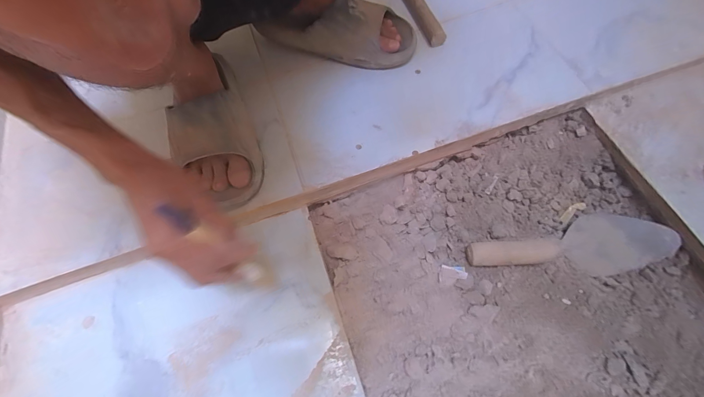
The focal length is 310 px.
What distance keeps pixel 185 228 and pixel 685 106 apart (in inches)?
31.24

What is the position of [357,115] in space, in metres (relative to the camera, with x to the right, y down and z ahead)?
(0.009, -0.140, 0.522)

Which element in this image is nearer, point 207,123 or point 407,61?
point 207,123

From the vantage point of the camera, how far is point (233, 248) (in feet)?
1.11

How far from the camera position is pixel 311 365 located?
39.6 centimetres

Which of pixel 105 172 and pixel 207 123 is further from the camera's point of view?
pixel 207 123

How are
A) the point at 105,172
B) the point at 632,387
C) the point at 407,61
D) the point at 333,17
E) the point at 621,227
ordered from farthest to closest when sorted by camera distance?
the point at 407,61 → the point at 333,17 → the point at 621,227 → the point at 632,387 → the point at 105,172

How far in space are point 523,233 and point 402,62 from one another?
35.3 cm

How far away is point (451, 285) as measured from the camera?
444 mm

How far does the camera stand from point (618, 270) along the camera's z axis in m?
0.44

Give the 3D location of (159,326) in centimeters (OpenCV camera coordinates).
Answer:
(-26.5, 17.6, 42.4)

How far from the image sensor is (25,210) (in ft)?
1.56

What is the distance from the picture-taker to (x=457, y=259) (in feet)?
1.51

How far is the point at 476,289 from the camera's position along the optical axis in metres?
0.44

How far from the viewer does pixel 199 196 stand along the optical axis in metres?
0.32

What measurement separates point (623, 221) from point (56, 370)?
808 mm

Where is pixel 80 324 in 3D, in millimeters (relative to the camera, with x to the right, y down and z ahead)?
(-380, 176, 431)

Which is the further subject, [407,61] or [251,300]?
[407,61]

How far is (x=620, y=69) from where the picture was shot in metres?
0.53

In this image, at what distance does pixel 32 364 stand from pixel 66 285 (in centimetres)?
10.4

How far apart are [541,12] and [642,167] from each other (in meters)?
0.35

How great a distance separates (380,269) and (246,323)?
8.07 inches

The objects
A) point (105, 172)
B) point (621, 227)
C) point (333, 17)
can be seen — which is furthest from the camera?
point (333, 17)
